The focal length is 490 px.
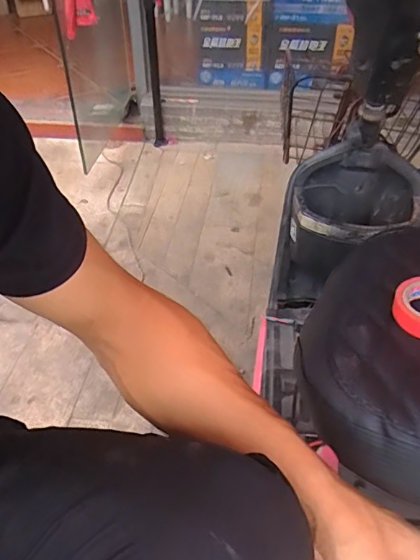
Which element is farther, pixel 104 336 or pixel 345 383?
pixel 104 336

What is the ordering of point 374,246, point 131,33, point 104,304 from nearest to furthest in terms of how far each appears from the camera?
point 104,304
point 374,246
point 131,33

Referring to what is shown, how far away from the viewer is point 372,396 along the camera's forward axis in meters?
0.327

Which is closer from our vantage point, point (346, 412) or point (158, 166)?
point (346, 412)

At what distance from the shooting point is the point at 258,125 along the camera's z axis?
1.948 m

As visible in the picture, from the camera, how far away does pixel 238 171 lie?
1.882 meters

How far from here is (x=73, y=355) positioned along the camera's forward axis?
1258 mm

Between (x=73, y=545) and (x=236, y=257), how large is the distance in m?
1.288

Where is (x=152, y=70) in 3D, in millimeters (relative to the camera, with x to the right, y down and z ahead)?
(-216, -783, 1821)

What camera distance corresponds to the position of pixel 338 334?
379 mm

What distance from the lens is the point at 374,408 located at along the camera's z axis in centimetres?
32.1

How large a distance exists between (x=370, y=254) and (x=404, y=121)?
21.28 inches

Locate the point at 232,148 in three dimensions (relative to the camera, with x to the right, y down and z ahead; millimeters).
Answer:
(92, -538, 1990)

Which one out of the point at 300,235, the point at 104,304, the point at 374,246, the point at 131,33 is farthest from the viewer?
the point at 131,33

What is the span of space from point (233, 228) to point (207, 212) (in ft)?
0.371

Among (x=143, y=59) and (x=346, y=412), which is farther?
(x=143, y=59)

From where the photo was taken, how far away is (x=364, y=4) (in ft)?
1.995

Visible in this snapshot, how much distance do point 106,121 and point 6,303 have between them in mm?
955

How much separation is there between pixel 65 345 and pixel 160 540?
107.2 cm

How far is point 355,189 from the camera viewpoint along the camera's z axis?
2.816 feet

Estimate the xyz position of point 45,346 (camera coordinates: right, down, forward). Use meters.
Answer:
(-0.426, 0.172, 1.277)

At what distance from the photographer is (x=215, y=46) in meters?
1.820

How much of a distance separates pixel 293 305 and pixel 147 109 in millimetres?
1308
